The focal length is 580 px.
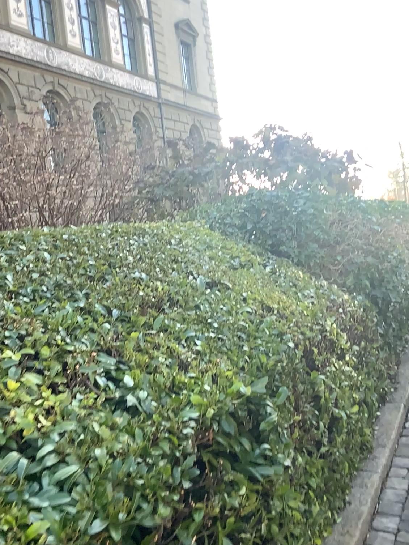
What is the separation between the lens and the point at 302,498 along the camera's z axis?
2.64 m

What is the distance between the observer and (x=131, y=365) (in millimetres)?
1968

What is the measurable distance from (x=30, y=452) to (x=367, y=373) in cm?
282

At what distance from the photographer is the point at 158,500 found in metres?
1.57

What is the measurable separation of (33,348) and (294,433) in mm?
1306

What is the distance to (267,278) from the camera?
3.47m

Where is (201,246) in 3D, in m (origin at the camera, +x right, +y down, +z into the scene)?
(-0.02, -0.17, 3.67)

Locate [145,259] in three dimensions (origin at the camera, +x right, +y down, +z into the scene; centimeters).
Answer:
(-33, -7, 318)

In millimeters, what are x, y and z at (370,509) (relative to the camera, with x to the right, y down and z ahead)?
(831, 1188, 2983)

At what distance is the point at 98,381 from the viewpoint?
70.5 inches

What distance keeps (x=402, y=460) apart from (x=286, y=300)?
123cm

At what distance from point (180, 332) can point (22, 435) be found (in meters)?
0.96

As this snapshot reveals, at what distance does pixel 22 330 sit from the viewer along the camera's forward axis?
1932 millimetres

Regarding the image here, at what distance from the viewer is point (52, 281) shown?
2.44m

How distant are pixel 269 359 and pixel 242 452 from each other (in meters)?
0.48

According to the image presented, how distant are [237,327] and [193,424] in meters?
0.76

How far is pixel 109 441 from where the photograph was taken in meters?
1.52

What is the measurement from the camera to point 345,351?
3464mm
